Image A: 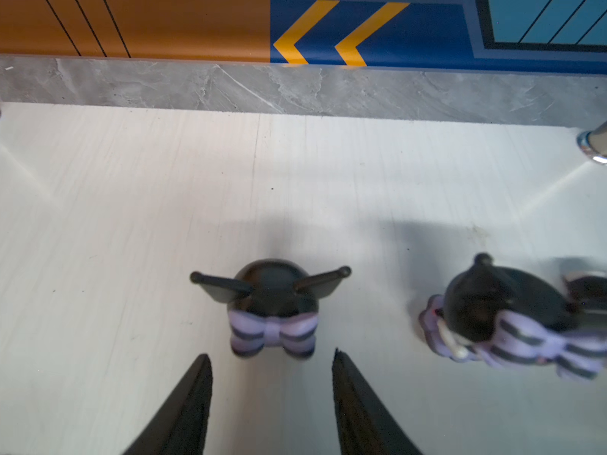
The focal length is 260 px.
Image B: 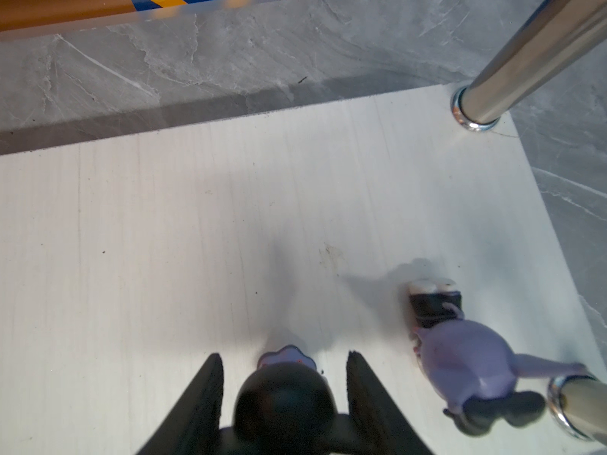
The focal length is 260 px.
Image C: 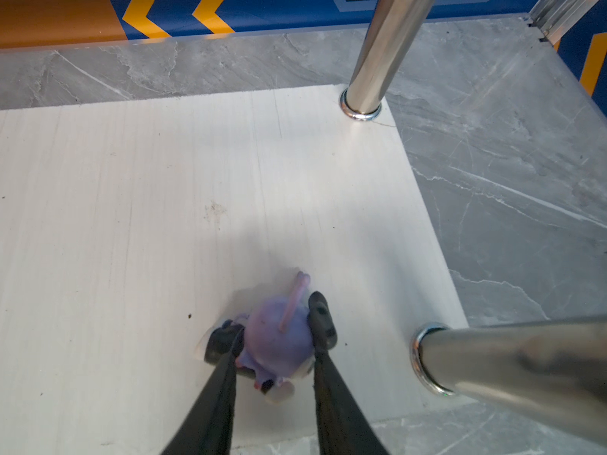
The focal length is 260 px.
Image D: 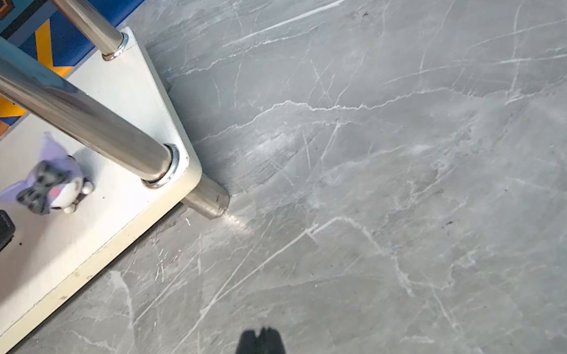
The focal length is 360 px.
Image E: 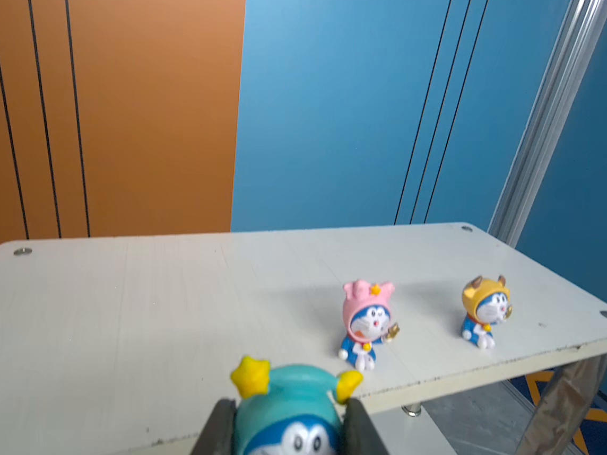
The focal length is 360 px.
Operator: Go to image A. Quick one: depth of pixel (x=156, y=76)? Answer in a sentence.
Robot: The camera is separated from pixel (x=156, y=76) by 29.3 cm.
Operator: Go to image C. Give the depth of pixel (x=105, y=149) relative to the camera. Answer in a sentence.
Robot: From where the picture was taken, pixel (x=105, y=149) is about 15.2 cm away.
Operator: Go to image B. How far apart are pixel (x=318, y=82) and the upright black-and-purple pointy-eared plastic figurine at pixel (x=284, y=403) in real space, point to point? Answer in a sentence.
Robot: Between pixel (x=318, y=82) and the upright black-and-purple pointy-eared plastic figurine at pixel (x=284, y=403), the distance is 24.0 cm.
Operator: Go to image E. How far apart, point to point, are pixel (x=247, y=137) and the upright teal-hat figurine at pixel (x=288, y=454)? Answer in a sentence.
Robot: Pixel (x=247, y=137) and the upright teal-hat figurine at pixel (x=288, y=454) are 48.1 cm apart.
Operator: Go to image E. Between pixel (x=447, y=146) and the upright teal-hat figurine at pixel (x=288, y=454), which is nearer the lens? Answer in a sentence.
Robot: For the upright teal-hat figurine at pixel (x=288, y=454) versus pixel (x=447, y=146), closer to the camera is the upright teal-hat figurine at pixel (x=288, y=454).
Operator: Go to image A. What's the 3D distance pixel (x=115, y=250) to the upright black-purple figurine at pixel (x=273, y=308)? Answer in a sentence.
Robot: The real-world distance between pixel (x=115, y=250) and the upright black-purple figurine at pixel (x=273, y=308) is approximately 10.9 cm.
